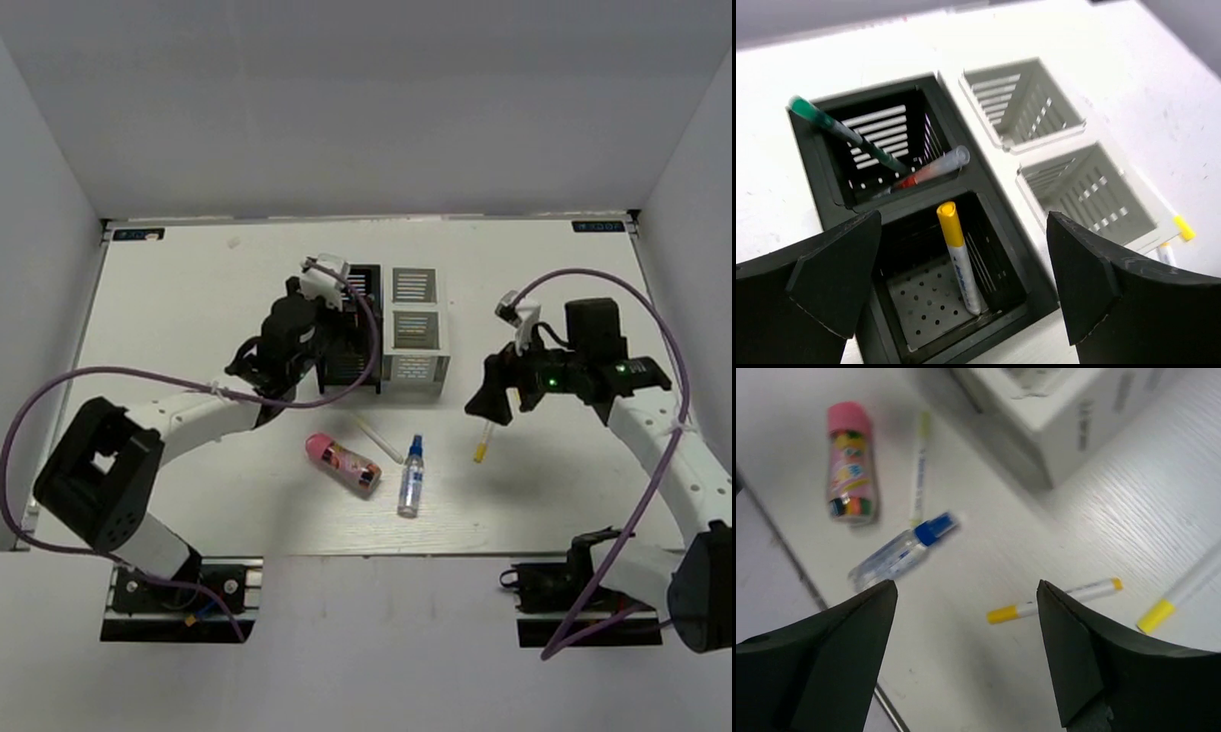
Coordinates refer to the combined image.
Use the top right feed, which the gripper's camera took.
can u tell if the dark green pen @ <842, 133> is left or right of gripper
Pretty sure it's left.
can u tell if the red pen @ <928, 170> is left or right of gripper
Pretty sure it's left.
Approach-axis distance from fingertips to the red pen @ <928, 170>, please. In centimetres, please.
5.1 centimetres.
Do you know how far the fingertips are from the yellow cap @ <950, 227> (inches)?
Distance is 1.7 inches.
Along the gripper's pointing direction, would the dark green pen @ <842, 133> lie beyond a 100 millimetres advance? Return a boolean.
false
